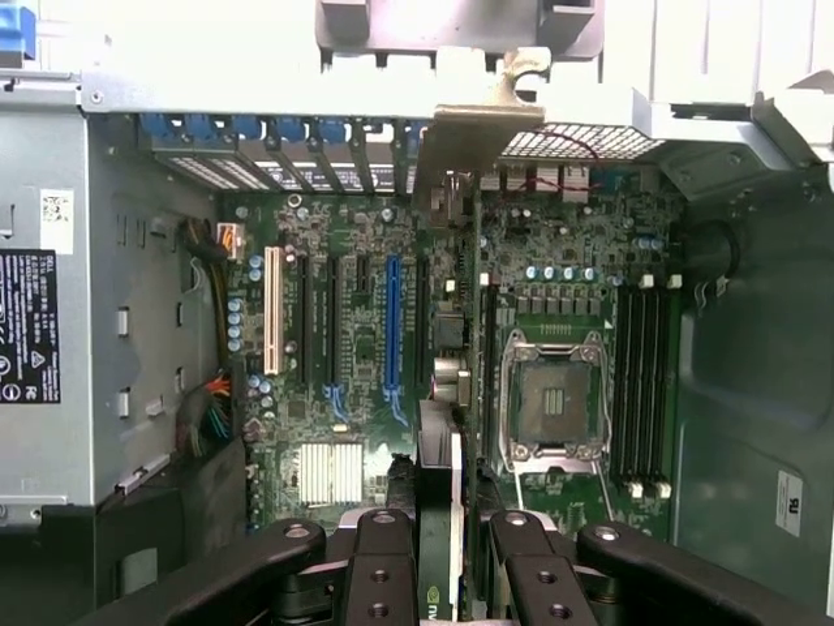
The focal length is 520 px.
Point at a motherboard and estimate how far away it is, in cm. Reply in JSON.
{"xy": [355, 294], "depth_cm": 35.8}
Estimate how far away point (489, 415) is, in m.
0.365
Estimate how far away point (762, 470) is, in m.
0.280
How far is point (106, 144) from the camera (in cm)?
21.9
